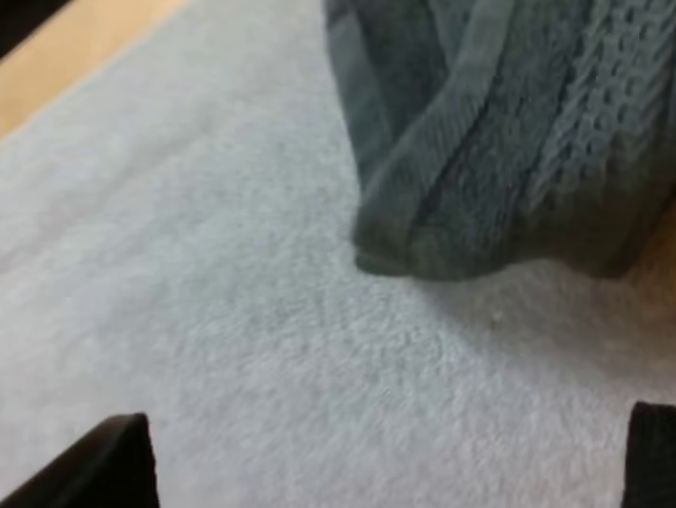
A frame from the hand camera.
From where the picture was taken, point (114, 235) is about forty-four centimetres away.
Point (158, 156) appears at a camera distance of forty-three centimetres.
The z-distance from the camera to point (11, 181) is fifty-two centimetres.
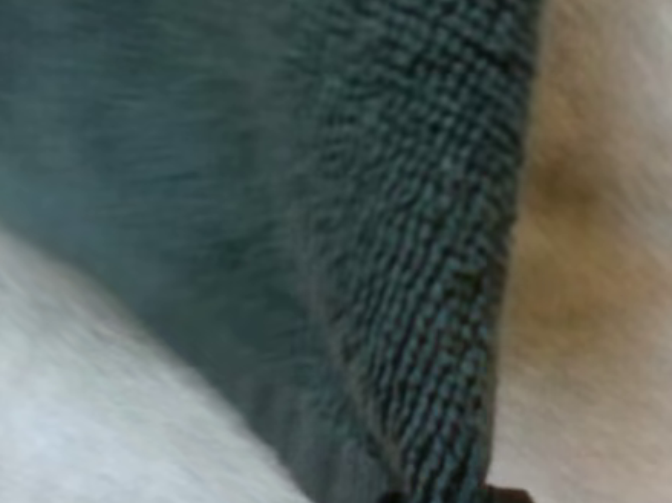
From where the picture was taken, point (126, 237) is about eighteen centimetres away.
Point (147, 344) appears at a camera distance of nineteen centimetres.
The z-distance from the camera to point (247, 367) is eighteen centimetres.
